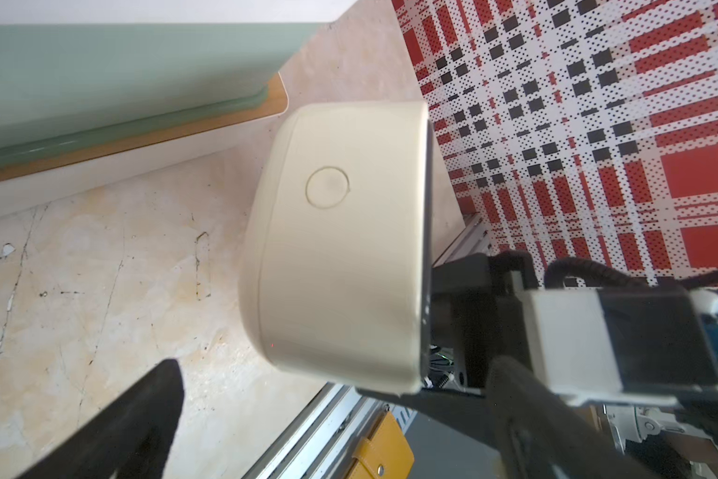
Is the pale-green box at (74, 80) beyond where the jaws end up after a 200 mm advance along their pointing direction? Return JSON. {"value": false}
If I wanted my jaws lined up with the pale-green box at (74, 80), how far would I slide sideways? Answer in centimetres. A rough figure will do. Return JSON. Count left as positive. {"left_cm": 10}
